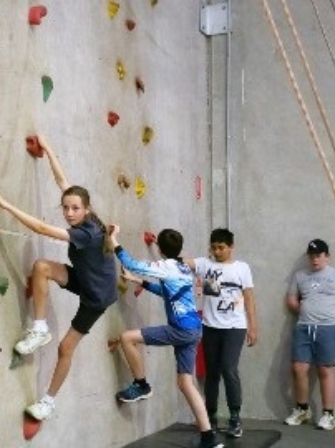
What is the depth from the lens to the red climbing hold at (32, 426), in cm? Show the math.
Opposite edges: (26, 412), (26, 440)
True size parallel to the image plane ≈ 12.1 cm
Size in the image = 440 − 412 = 28 px
Focal length ≈ 800 px
Depth = focal length × true size / size in the image = 800 × 12.1 / 28 = 345.7 cm
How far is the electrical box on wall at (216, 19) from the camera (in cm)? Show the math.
Opposite edges: (214, 3), (214, 35)
True size parallel to the image plane ≈ 23.9 cm
Size in the image = 35 − 3 = 32 px
Depth = focal length × true size / size in the image = 800 × 23.9 / 32 = 597.5 cm
